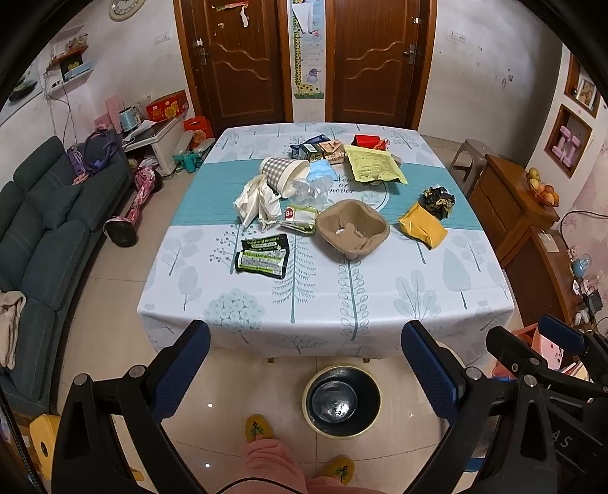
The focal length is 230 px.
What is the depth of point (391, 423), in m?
0.705
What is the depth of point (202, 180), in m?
0.512
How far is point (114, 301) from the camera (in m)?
1.036
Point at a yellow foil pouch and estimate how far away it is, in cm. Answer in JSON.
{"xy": [423, 227], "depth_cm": 37.6}
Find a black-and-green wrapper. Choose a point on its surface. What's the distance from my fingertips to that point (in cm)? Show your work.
Where the fingertips would meet: pixel (302, 318), depth ≈ 13.1 cm
Black-and-green wrapper: pixel (262, 257), depth ≈ 34.6 cm
Ahead = object depth - fingertip depth = 34.6 - 13.1 = 21.5 cm
Right of the fingertips ≈ -6.0 cm
Down from the fingertips ≈ -3.4 cm
Total distance = √(ahead² + right² + down²) = √(21.5² + (-6.0)² + (-3.4)²) = 22.6 cm
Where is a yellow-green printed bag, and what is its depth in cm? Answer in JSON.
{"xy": [374, 165], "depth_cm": 44.6}
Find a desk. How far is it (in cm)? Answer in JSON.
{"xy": [380, 300], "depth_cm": 32.0}
